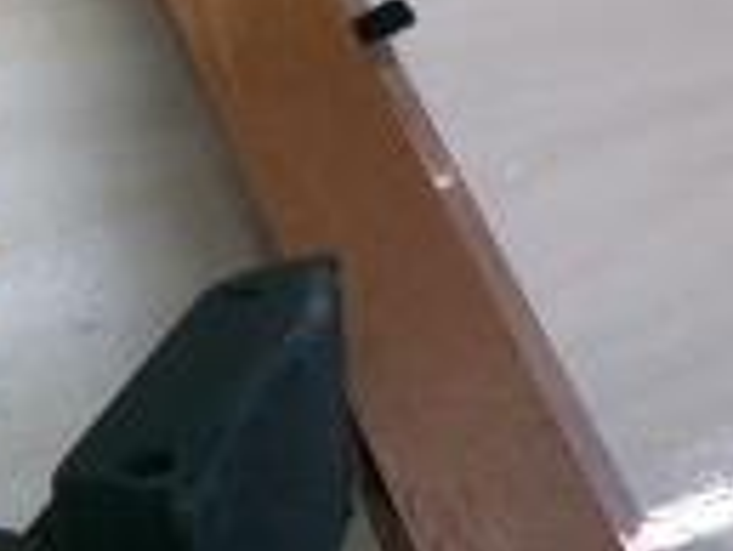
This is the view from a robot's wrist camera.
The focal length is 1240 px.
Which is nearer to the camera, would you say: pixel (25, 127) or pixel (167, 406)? That would be pixel (167, 406).
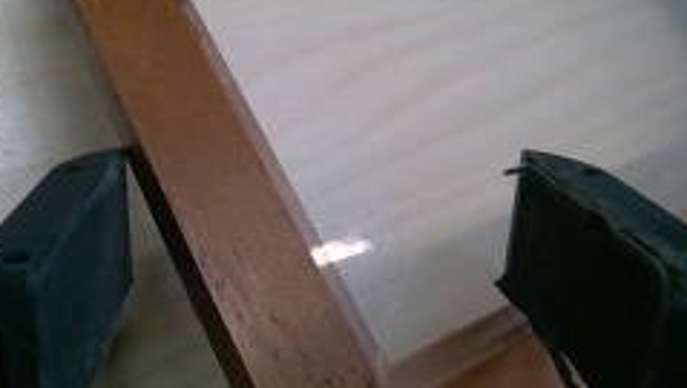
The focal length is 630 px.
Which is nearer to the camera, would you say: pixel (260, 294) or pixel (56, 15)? That would be pixel (260, 294).
